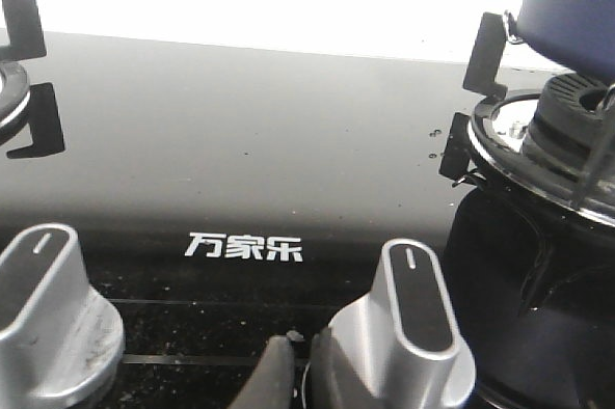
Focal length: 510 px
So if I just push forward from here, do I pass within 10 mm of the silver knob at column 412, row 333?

No.

